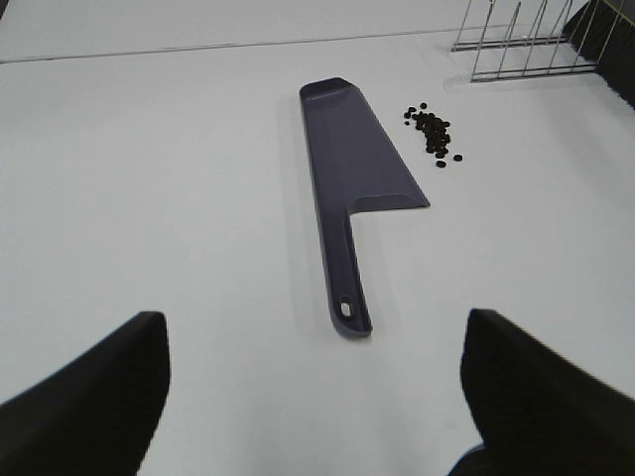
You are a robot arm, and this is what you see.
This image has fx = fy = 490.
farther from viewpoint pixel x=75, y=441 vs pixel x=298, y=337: pixel x=298, y=337
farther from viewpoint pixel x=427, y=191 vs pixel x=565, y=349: pixel x=427, y=191
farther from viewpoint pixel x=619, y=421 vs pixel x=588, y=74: pixel x=588, y=74
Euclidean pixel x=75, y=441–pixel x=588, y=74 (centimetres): 74.6
